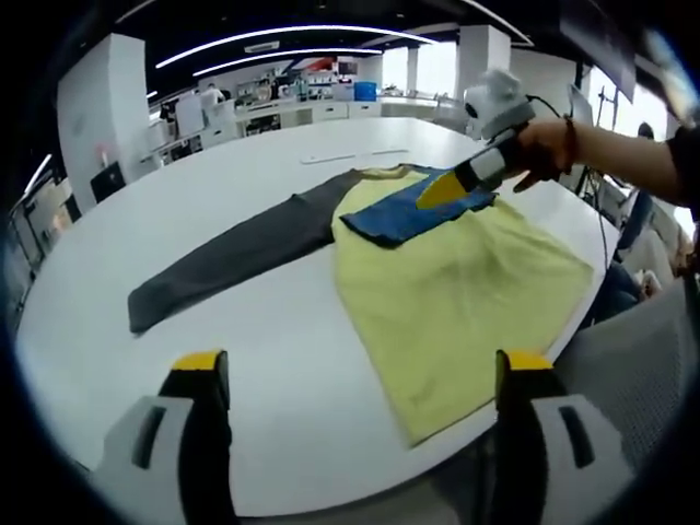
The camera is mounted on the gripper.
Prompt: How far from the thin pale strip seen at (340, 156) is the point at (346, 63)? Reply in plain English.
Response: Just about 557.6 centimetres.

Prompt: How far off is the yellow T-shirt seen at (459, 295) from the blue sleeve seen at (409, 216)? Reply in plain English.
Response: Best guess: 14.7 centimetres.

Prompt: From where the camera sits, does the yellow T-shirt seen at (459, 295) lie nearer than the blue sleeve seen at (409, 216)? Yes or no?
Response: yes

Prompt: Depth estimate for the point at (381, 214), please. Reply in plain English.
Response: Looks like 32.8 centimetres.

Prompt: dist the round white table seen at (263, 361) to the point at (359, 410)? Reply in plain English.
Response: Estimated: 9.1 centimetres.

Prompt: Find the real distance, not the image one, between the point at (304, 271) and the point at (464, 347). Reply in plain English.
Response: I'd say 18.3 centimetres.

